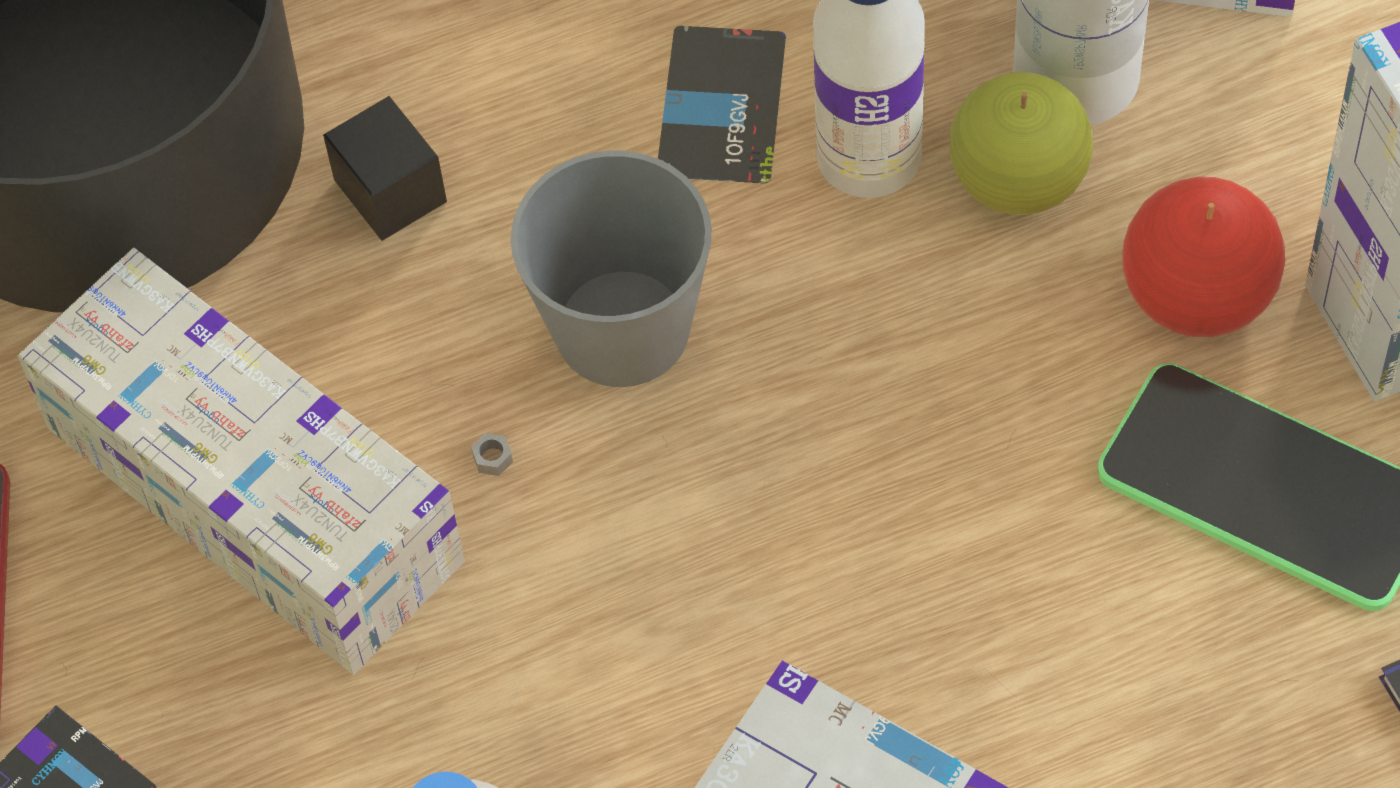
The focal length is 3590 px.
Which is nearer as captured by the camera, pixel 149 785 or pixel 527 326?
pixel 149 785

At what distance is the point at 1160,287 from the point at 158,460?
444 mm

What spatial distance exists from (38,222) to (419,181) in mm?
177

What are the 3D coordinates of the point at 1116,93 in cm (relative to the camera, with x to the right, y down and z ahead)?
(19.4, -14.0, 166.9)

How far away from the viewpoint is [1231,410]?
159.7 cm

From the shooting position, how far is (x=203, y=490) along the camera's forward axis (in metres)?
1.530

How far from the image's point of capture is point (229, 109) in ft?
5.188

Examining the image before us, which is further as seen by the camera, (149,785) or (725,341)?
(725,341)

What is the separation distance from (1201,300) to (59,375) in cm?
50.1

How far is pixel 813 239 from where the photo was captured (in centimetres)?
166.0

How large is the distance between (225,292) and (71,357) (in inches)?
4.44

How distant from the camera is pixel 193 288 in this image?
1.661 metres

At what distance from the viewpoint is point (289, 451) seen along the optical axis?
5.045 ft

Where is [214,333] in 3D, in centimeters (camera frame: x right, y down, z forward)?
(-21.2, -2.6, 156.8)

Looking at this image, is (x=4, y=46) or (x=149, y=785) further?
(x=4, y=46)

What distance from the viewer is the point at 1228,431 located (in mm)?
1592

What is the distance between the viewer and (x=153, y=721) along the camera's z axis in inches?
61.18
